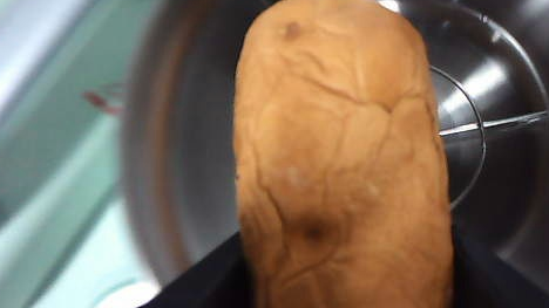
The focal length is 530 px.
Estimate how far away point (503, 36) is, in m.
0.18
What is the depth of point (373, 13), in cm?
11.7
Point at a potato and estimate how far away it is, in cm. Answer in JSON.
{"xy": [340, 204], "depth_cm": 9.9}
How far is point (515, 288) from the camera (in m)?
0.09
